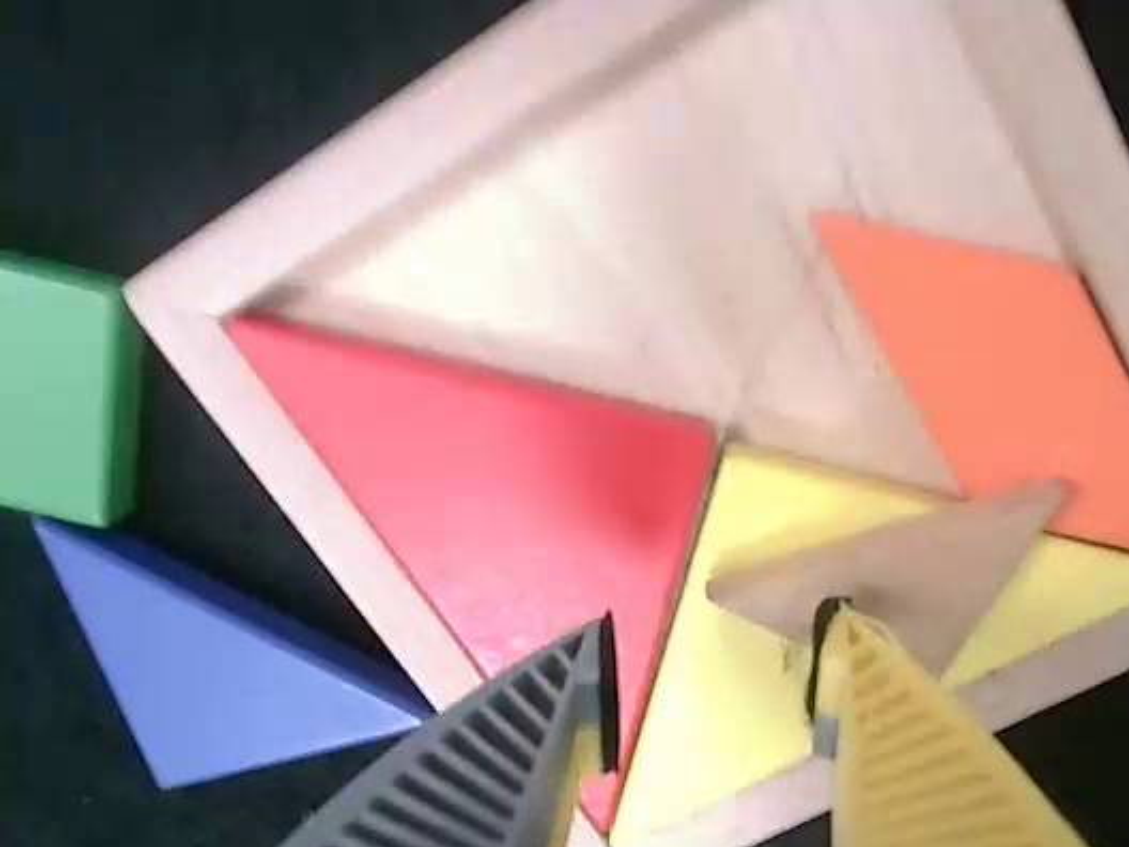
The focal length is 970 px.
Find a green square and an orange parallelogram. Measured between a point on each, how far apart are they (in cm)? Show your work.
Green square: pixel (65, 386), depth ≈ 13.3 cm
Orange parallelogram: pixel (1006, 375), depth ≈ 13.6 cm
Gap across the image ≈ 12.9 cm
Depth gap = 13.6 - 13.3 = 0.3 cm
Straight-line distance = √(gap across the image² + depth gap²) = √(12.9² + 0.3²) = 12.9 cm
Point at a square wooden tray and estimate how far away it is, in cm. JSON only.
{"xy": [644, 238], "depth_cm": 13.3}
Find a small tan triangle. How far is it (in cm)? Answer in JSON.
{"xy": [920, 565], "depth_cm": 13.9}
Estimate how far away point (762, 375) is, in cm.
13.9
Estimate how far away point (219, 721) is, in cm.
14.7
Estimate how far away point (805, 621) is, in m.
0.143
